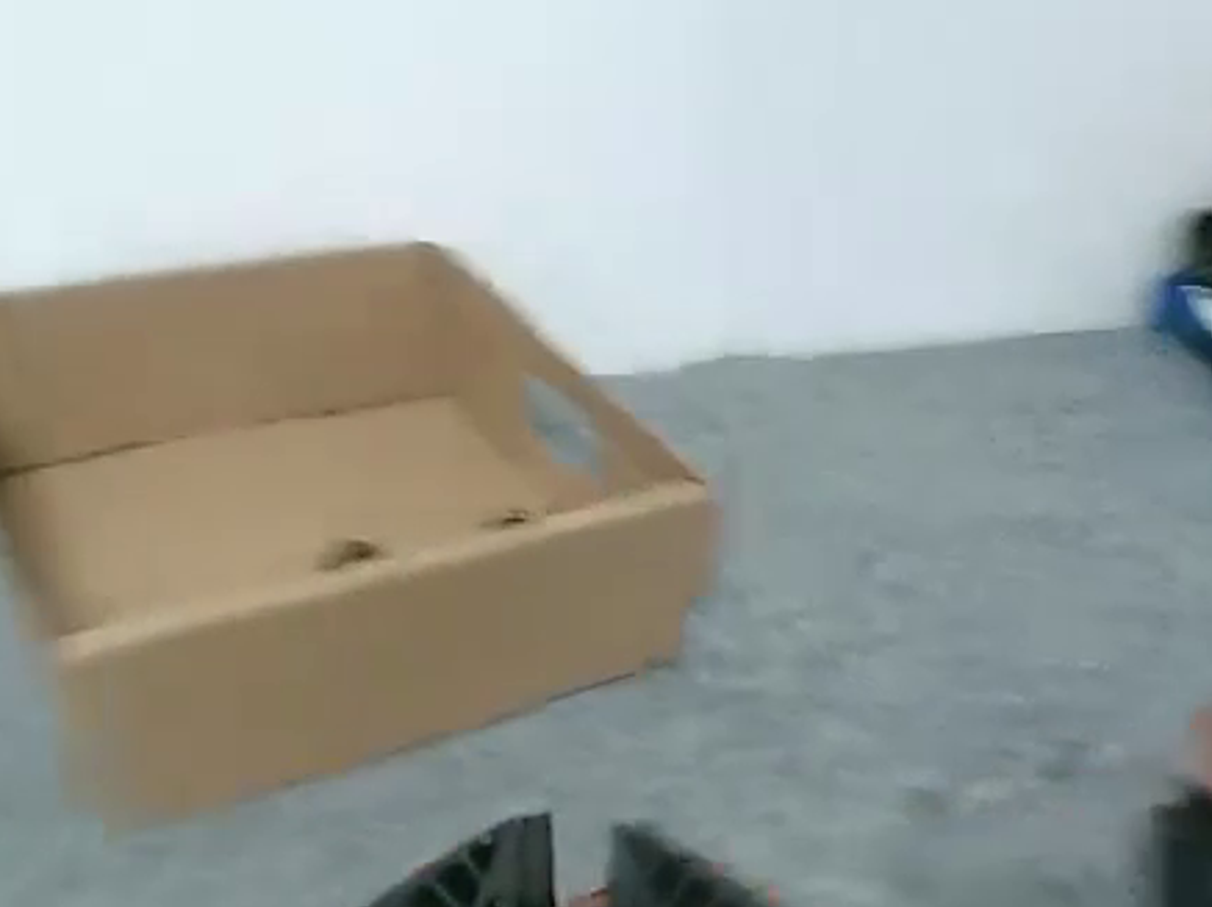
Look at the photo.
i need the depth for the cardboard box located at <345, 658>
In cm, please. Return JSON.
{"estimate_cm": 33.2}
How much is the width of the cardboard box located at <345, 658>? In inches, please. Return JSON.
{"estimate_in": 7.9}
